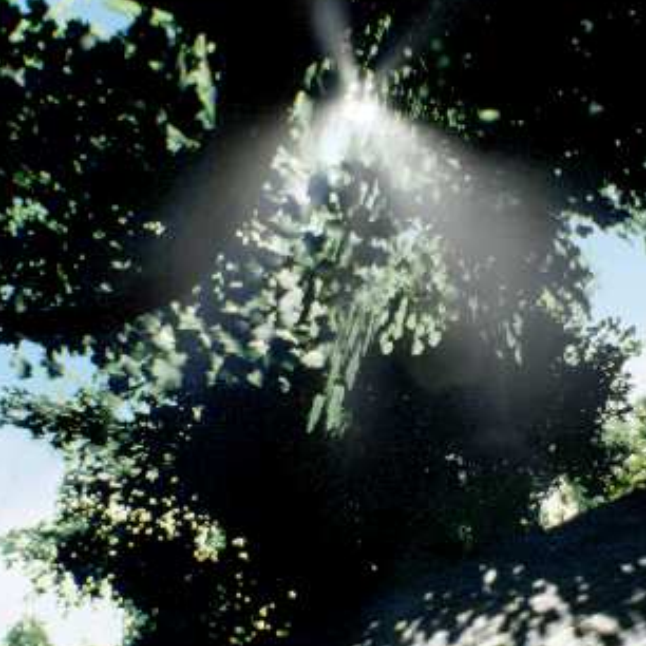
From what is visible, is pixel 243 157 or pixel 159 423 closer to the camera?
pixel 243 157

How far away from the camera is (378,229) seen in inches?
254

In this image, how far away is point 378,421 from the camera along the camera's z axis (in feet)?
84.9

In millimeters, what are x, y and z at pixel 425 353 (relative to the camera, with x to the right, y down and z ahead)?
(3770, 1145, 24408)

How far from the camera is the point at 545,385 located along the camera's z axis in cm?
2624

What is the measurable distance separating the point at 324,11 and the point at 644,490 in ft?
36.3

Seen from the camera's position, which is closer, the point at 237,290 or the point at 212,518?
the point at 237,290

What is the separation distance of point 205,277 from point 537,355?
19.4 m

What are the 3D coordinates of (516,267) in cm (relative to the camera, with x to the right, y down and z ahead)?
(332, -96, 1137)

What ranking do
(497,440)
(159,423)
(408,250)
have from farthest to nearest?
(159,423)
(497,440)
(408,250)

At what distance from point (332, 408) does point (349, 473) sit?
17419mm

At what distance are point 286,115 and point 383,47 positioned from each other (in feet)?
6.25

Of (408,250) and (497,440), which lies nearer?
(408,250)

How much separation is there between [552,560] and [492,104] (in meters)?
7.19

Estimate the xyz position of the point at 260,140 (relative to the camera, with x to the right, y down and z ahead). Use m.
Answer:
(-0.34, -1.11, 4.57)

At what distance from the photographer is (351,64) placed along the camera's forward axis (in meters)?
5.43

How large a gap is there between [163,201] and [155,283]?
89 cm

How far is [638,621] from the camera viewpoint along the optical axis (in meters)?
5.74

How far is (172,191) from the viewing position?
499cm

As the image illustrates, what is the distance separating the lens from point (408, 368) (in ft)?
79.1

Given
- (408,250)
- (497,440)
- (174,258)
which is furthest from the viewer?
(497,440)

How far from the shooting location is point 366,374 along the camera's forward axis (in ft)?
84.2

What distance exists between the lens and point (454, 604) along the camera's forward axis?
8.76 m
